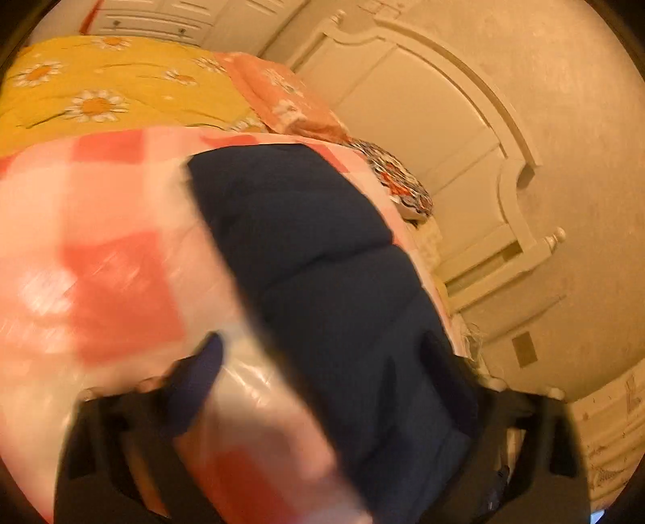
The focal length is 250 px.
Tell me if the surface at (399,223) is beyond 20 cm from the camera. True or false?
true

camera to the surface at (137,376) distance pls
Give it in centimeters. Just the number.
7.0

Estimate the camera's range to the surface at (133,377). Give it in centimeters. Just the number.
6.9

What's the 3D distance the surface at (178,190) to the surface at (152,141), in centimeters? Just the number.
5.6

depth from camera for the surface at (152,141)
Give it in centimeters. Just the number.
13.0

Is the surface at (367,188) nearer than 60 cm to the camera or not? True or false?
true

